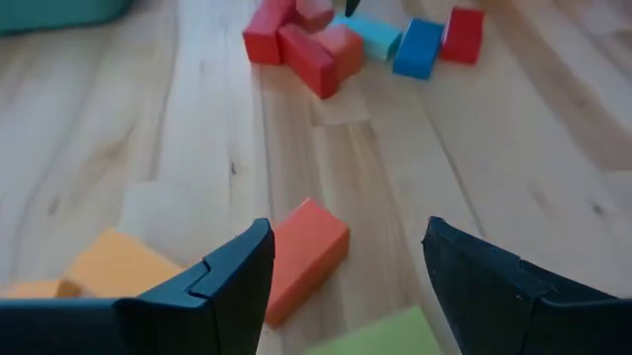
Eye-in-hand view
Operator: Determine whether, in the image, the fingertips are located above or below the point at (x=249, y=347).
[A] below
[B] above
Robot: [B] above
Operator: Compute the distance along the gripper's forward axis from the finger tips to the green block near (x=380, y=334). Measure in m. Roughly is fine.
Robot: 0.02 metres
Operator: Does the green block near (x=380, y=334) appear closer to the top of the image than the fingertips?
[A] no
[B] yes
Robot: [A] no
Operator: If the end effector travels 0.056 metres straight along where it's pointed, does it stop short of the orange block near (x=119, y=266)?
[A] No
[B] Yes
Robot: [A] No
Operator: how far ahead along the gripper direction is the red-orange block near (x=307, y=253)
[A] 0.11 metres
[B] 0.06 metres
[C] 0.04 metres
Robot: [C] 0.04 metres
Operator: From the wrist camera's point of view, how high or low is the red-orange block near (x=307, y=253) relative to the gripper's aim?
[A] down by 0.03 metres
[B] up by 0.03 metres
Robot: [A] down by 0.03 metres
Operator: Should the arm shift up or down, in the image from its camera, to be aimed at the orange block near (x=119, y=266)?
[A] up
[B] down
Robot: [B] down
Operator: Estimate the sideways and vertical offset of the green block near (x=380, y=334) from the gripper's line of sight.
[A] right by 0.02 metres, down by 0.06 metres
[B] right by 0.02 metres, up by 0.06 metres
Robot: [A] right by 0.02 metres, down by 0.06 metres
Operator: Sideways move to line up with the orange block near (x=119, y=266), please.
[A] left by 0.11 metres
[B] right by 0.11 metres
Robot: [A] left by 0.11 metres
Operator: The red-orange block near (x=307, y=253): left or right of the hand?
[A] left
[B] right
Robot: [A] left
